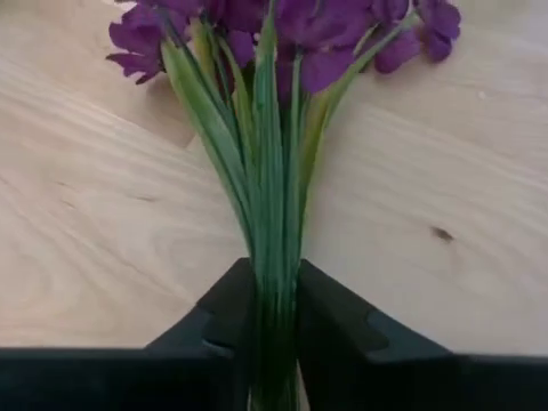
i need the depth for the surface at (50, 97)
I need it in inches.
It's roughly 6.0 in from the lens.
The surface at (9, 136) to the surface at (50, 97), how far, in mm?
approx 24 mm
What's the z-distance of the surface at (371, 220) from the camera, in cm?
It's about 12.4 cm away.
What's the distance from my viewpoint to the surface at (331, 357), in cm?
Approximately 7.3 cm.
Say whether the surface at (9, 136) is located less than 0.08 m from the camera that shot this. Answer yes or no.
no
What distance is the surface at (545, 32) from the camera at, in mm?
144 mm or so.
